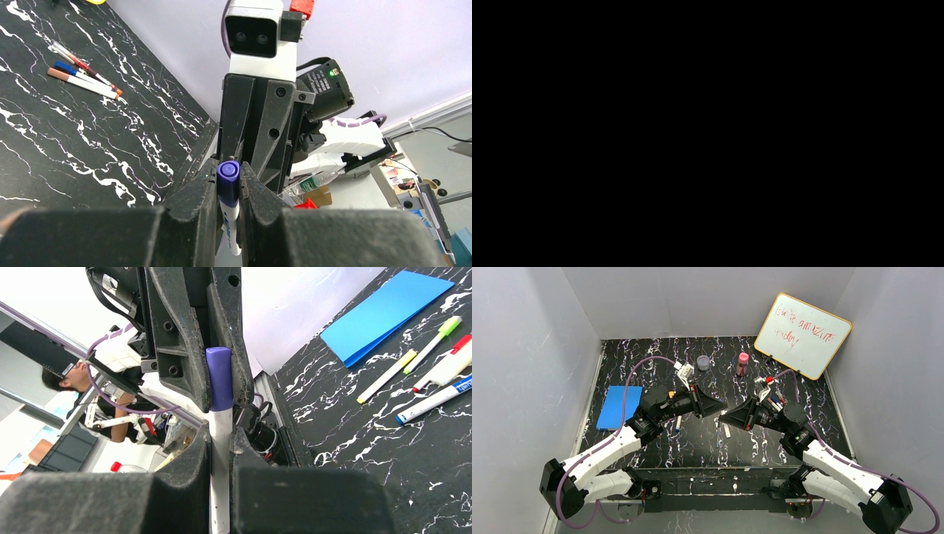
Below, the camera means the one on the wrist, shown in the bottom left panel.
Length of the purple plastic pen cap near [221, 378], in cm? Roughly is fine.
3 cm.
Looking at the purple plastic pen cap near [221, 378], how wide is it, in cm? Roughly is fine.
1 cm.
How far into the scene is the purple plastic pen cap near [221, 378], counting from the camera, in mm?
113 mm.
